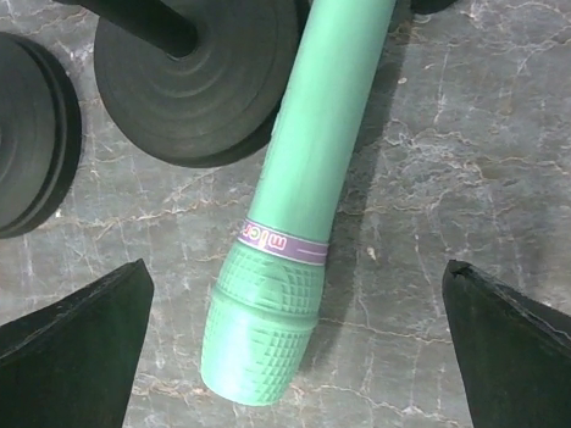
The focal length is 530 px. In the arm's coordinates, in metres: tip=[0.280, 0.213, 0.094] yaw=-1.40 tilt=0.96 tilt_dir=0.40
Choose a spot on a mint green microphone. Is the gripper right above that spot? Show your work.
Mint green microphone: at (266, 296)
Going straight down, the gripper lands at: (357, 258)
Error right in the image ≈ -0.026 m
Error up in the image ≈ -0.013 m
Image right, in the arm's axes = (cos(yaw), sin(yaw)) = (cos(-1.40), sin(-1.40)) = (0.170, -0.985)
Image up, in the arm's axes = (-sin(yaw), cos(yaw)) = (0.985, 0.170)
Move = error right × image right + error up × image up = -0.026 × (0.170, -0.985) + (-0.013) × (0.985, 0.170) = (-0.017, 0.023) m
Goal = tip + move = (0.280, 0.213) + (-0.017, 0.023) = (0.263, 0.236) m
Distance to move = √((-0.017)² + 0.023²) = 0.029 m
Lined up (within 0.02 m)? 0.029 ≥ 0.02, so no
